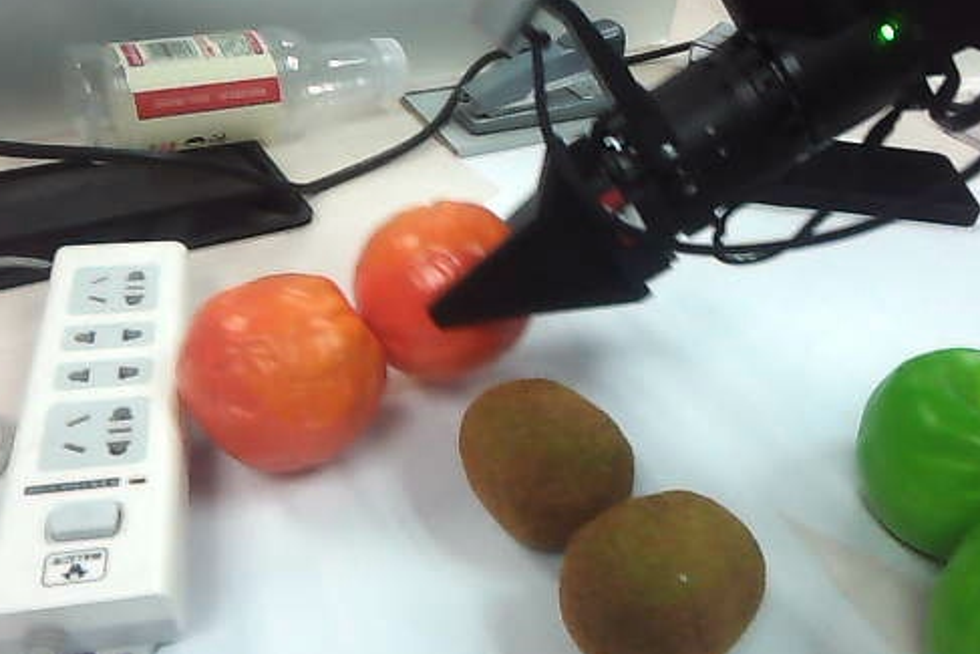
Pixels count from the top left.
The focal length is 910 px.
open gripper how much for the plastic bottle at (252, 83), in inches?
2.5in
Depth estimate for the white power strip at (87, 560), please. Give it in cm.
28.2cm
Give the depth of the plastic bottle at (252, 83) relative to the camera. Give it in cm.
52.8cm
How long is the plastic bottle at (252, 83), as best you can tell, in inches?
7.9in
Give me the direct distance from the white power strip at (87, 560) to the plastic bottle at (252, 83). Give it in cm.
32.6cm
